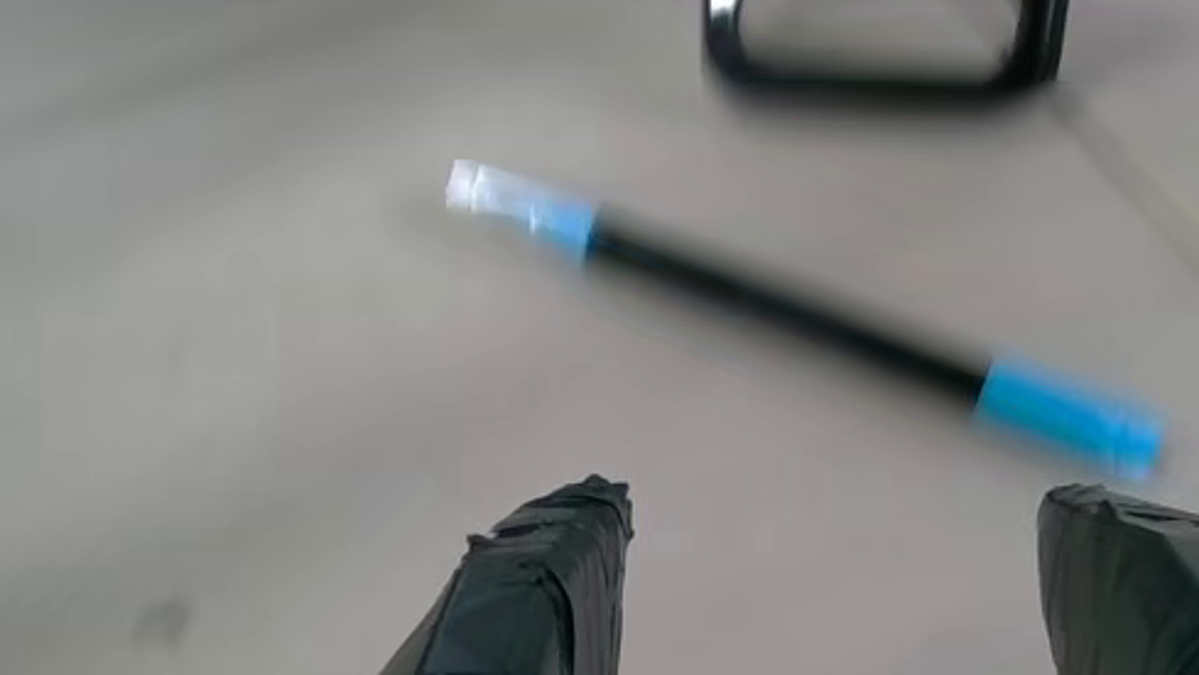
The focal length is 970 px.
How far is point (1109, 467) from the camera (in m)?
0.173
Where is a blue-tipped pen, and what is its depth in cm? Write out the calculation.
Position in the image: (1011, 396)
Endpoints: (450, 183), (1161, 452)
Size in the image = √((1161 - 450)² + (452 - 183)²) = 760 px
Actual size ≈ 15.2 cm
Depth = focal length · actual size / size in the image = 970 · 15.2 / 760 = 19.4 cm
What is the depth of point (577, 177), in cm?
20.5
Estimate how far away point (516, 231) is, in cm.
19.8
